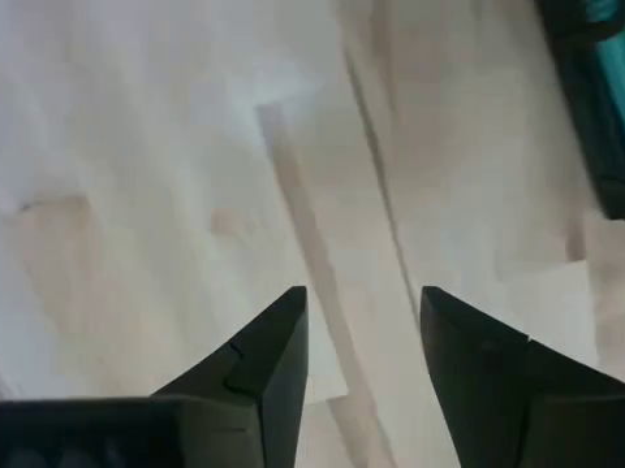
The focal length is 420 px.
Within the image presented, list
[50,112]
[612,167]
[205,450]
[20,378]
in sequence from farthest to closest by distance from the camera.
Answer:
1. [20,378]
2. [50,112]
3. [612,167]
4. [205,450]

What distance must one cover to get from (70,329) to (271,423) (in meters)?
0.218

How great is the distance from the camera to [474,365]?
7.7 cm

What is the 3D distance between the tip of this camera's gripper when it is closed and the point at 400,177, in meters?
0.100

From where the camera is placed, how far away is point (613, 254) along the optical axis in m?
0.207

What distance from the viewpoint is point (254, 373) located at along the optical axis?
0.207ft

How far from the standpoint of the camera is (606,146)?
0.178 meters

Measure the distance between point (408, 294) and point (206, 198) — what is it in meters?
0.112

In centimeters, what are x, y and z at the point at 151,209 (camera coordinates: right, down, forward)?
(-8.0, -1.2, 21.7)

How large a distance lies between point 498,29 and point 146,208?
184 mm

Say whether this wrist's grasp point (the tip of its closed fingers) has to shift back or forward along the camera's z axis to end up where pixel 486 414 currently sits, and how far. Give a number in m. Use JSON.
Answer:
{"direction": "back", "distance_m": 0.035}

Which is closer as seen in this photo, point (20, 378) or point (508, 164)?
point (508, 164)

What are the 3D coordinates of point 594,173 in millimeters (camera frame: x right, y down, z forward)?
(132, -28, 192)

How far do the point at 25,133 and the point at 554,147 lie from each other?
24.9 cm

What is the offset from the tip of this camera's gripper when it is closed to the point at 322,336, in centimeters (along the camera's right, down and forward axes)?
(-1.1, 3.6, 11.9)

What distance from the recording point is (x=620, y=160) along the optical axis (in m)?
0.175

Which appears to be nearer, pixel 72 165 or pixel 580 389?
pixel 580 389

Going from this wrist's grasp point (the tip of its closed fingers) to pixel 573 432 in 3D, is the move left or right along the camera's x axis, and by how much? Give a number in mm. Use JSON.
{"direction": "right", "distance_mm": 17}

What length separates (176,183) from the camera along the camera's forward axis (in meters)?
0.212

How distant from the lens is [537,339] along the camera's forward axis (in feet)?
0.733

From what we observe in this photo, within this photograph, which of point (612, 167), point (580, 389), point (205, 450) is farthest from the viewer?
point (612, 167)

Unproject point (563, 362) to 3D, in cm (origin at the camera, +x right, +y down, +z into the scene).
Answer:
(4.1, 2.1, 6.8)

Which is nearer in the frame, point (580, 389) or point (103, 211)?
point (580, 389)

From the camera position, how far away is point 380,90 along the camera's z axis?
7.53 inches

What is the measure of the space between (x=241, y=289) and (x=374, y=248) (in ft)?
0.242

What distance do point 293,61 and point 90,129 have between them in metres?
0.101

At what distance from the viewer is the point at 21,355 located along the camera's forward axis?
0.243m
